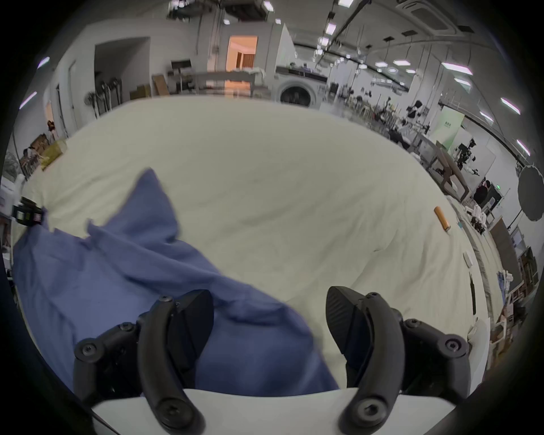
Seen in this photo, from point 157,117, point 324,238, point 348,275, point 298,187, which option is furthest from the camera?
point 157,117

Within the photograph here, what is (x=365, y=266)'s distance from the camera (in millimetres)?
158

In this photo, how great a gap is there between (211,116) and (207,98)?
38.7cm

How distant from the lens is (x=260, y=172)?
24.1cm

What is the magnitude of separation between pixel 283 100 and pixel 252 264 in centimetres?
201.7

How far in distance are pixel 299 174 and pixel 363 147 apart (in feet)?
1.14

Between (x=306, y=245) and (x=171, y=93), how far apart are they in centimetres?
669.8

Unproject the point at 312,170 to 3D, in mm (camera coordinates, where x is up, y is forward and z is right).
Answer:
(82, 267, 70)

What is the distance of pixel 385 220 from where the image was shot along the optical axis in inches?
8.57

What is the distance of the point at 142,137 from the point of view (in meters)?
0.29

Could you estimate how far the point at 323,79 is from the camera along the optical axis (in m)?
1.27

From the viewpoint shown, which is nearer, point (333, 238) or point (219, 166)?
point (333, 238)

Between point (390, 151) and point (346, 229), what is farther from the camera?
point (390, 151)

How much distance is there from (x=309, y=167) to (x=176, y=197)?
21.8cm

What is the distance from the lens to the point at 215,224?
0.550 ft

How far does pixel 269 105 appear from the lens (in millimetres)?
604

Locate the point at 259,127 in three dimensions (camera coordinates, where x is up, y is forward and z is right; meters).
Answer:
(0.238, 0.378, -0.033)

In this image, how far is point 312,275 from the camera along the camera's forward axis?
0.15 meters

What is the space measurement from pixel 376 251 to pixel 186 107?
753 mm

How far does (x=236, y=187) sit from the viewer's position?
0.21 metres

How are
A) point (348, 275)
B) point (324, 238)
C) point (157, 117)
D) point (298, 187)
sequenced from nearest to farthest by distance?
1. point (348, 275)
2. point (324, 238)
3. point (298, 187)
4. point (157, 117)

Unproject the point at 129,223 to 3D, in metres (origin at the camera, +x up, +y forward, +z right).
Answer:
(-0.008, 0.179, -0.212)

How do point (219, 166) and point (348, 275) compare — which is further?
point (219, 166)
